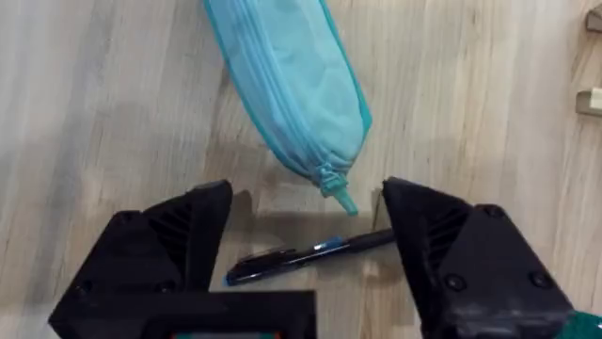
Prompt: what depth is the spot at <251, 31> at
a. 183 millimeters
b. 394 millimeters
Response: a.

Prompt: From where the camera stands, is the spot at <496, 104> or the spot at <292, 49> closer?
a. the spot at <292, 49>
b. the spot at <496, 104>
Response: a.

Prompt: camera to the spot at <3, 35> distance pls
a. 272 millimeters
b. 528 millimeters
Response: a.

